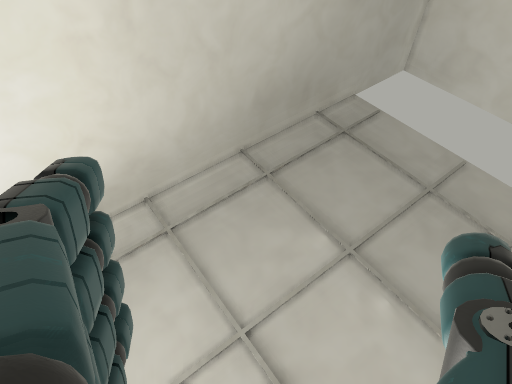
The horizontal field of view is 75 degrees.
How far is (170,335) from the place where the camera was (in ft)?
7.00

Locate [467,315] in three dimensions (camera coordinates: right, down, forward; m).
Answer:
(0.067, 0.039, 0.106)

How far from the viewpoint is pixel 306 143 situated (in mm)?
3326

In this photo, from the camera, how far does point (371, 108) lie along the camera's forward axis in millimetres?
3698

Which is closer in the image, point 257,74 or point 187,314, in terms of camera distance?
point 187,314

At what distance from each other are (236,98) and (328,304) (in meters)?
1.75

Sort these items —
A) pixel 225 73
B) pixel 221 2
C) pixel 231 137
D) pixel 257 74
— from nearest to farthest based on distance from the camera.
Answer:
pixel 221 2 < pixel 225 73 < pixel 257 74 < pixel 231 137

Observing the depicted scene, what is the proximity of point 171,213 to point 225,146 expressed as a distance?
78.9 cm

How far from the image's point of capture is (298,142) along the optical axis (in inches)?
131.36

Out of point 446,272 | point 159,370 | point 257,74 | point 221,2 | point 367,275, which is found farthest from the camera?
point 257,74

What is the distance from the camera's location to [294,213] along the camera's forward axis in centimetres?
276.1

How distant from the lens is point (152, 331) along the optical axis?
7.058 ft

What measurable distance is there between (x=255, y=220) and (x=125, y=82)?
137.1 cm

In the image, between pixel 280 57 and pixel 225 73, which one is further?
pixel 280 57

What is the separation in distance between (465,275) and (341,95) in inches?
152.38

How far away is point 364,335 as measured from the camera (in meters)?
2.13

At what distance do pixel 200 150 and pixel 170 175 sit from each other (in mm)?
335

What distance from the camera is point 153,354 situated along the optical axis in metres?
2.06

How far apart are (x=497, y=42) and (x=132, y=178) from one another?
12.062 ft

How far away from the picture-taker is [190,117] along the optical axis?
8.599ft

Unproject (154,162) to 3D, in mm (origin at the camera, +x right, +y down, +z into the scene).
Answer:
(-809, -235, 2676)

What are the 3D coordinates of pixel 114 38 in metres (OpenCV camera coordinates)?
(-0.813, -0.882, 1.929)

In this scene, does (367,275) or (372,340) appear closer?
(372,340)
